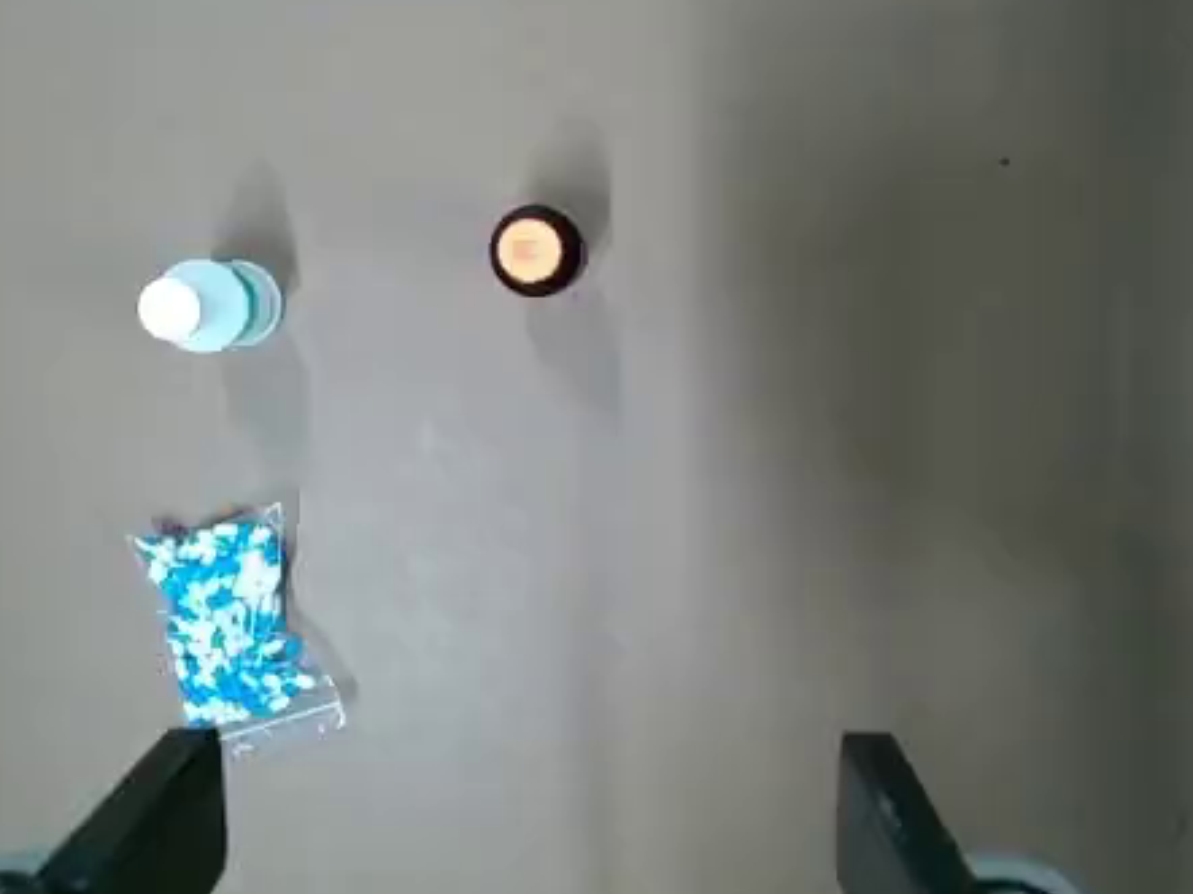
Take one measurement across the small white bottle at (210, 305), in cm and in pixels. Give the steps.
Actual size ≈ 4.5 cm
Edges: (210, 260), (210, 352)
Size in the image = 352 - 260 = 92 px
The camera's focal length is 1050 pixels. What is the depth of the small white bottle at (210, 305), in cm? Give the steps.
Distance = focal length × actual size / size in the image = 1050 × 4.5 / 92 = 51.4 cm
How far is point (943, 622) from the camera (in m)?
0.593
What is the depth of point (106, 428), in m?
0.590
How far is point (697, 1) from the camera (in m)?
0.553
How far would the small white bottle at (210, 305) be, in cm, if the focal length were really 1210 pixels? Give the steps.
Distance = focal length × actual size / size in the image = 1210 × 4.5 / 92 = 59.2 cm
